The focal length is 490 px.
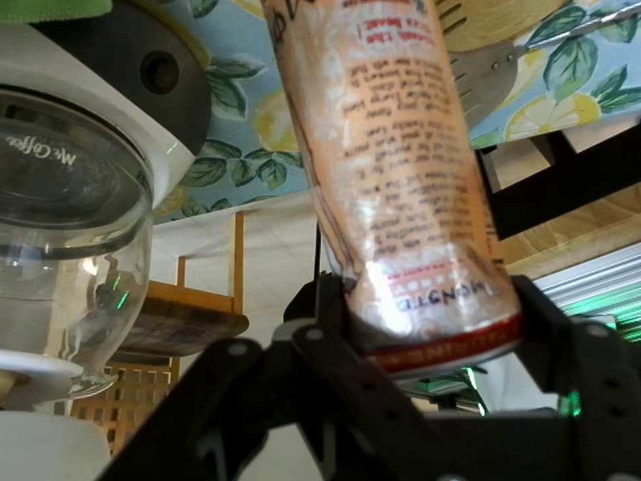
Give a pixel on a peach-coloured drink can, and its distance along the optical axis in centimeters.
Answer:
(400, 167), 13.9 centimeters

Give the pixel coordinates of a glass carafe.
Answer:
[32,200]

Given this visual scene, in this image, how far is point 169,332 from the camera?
1598 mm

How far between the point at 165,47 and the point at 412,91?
197 millimetres

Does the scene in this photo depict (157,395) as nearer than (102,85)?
No

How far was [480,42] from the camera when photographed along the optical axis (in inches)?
12.19

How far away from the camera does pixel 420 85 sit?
0.472 ft

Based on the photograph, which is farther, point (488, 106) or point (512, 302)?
point (488, 106)

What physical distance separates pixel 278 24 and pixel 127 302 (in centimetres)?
19.7

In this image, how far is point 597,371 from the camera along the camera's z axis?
9.8cm

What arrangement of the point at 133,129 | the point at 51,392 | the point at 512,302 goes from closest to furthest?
1. the point at 512,302
2. the point at 51,392
3. the point at 133,129

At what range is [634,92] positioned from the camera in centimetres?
37.1

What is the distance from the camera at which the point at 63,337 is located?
263 mm

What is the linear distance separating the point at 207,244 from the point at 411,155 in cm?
200.0

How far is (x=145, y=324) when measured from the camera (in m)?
1.526

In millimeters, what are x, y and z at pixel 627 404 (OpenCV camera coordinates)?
(56, 30, 87)

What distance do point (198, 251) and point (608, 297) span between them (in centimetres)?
182.6

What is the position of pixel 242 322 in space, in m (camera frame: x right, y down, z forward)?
(-0.261, 0.276, 1.657)

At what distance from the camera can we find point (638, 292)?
1.532 feet
